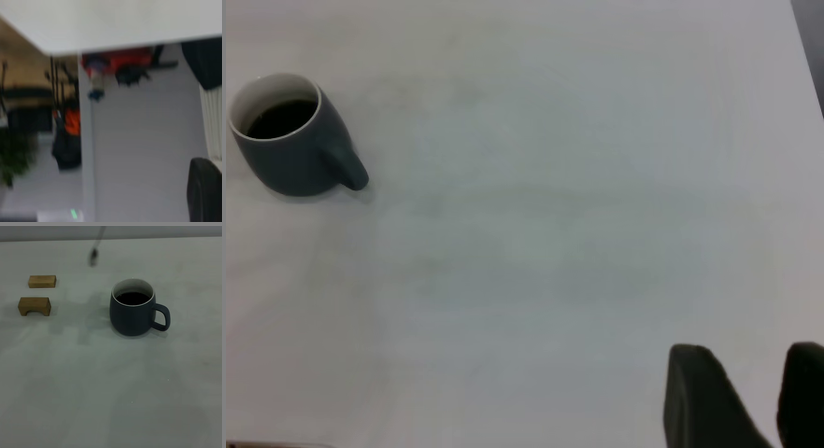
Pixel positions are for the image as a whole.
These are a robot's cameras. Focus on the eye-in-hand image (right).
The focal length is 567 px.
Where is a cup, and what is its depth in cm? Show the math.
Pixel: (290, 140)
Edges: (262, 77), (320, 193)
Apparent size = √((320 − 262)² + (193 − 77)²) = 130 px
Actual size ≈ 11.5 cm
Distance = focal length × actual size / apparent size = 567 × 11.5 / 130 = 50.2 cm
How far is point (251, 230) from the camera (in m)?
0.534
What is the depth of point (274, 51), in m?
0.645
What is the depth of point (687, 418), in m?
0.095
